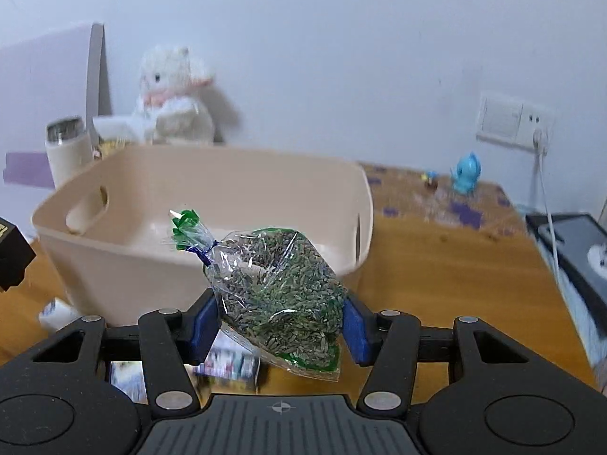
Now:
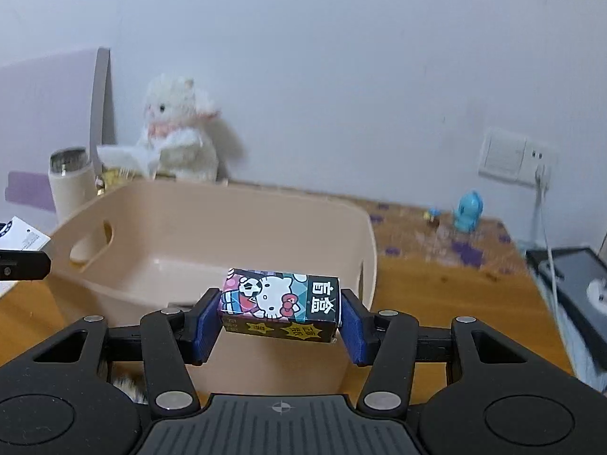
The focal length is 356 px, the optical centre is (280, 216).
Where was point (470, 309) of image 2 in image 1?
[470, 268]
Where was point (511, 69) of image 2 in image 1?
[506, 33]
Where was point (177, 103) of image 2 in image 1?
[172, 72]
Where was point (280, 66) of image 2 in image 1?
[274, 32]
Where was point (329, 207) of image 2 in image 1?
[325, 164]
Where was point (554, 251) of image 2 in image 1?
[553, 216]
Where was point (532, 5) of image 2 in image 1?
out of view
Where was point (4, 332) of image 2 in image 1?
[3, 303]
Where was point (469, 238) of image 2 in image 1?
[468, 200]
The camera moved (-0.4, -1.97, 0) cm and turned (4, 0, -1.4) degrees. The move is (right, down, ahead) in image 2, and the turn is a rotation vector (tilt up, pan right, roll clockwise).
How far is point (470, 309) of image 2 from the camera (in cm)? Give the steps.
In image 1: (470, 268)
Lens distortion: too large to triangulate
Depth by eye ≈ 39.3 cm
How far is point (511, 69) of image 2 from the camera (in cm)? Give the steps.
In image 1: (506, 33)
Lens distortion: too large to triangulate
Depth by eye ≈ 49.6 cm
